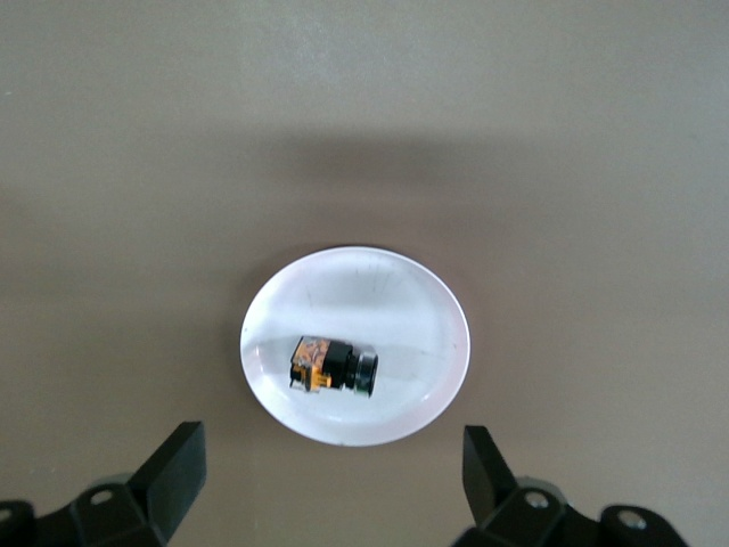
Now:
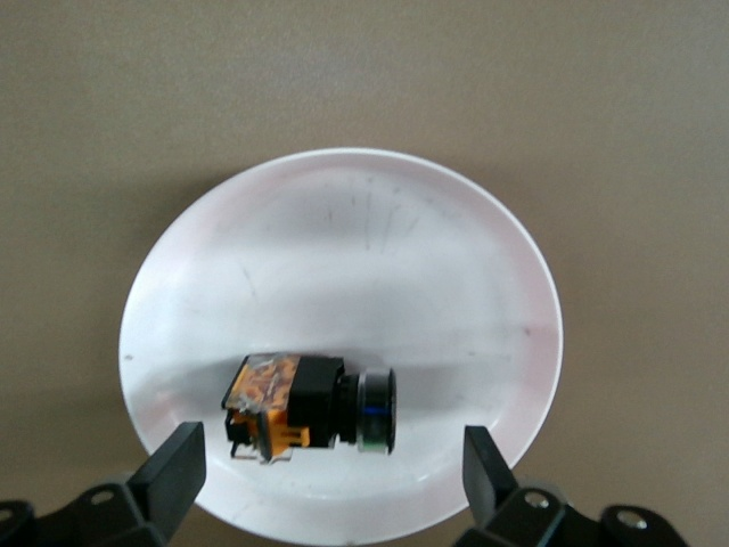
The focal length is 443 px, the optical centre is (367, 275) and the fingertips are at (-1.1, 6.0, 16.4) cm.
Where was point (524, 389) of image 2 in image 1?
[449, 375]
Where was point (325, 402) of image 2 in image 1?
[341, 366]
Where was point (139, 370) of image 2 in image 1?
[249, 336]
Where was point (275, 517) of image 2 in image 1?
[303, 423]
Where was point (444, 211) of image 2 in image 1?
[417, 277]
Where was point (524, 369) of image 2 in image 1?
[451, 365]
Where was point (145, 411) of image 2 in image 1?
[248, 357]
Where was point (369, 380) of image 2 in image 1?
[364, 359]
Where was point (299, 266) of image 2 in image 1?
[336, 294]
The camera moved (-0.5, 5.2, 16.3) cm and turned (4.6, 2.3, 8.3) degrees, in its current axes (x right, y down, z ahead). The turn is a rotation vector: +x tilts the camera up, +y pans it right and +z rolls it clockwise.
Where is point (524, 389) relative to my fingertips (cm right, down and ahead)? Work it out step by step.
Match in image 1: (449, 375)
Lens distortion: small
Corrected for the turn = (449, 375) rotated by (-4.6, -2.3, -8.3) degrees = (449, 400)
Parallax in x = 449 - 524 = -75 px
Pixels from centre = 449 - 367 = 82 px
Depth = (focal length · move right - pixels from centre · move ahead) / parallax = (443 · (-0.5) - 82 · 16.3) / (-75) = (-221.5 - 1336.6) / (-75) = -1558.1 / (-75) = 20.8 cm
Right of the camera = (x - centre x) · depth / focal length = (524 - 367) · 20.8 / 443 = 7.4 cm
Down from the camera = (y - centre y) · depth / focal length = (389 - 275) · 20.8 / 443 = 5.4 cm
Offset = (right, down, depth) - fingertips = (7.4, 5.4, 20.8) - (-1.1, 6.0, 16.4) = (8.5, -0.6, 4.4) cm
Between the fingers? no
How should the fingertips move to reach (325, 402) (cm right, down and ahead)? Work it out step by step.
Match in image 1: (341, 366)
Lens distortion: small
Corrected for the turn = (341, 366) rotated by (-4.6, -2.3, -8.3) degrees = (339, 408)
Parallax in x = 339 - 325 = 14 px
Pixels from centre = 339 - 367 = -28 px
Depth = (focal length · move right - pixels from centre · move ahead) / parallax = (443 · (-0.5) - (-28) · 16.3) / 14 = (-221.5 - (-456.4)) / 14 = 234.9 / 14 = 16.8 cm
Right of the camera = (x - centre x) · depth / focal length = (325 - 367) · 16.8 / 443 = -1.6 cm
Down from the camera = (y - centre y) · depth / focal length = (402 - 275) · 16.8 / 443 = 4.8 cm
Offset = (right, down, depth) - fingertips = (-1.6, 4.8, 16.8) - (-1.1, 6.0, 16.4) = (-0.5, -1.2, 0.4) cm
Between the fingers? maybe
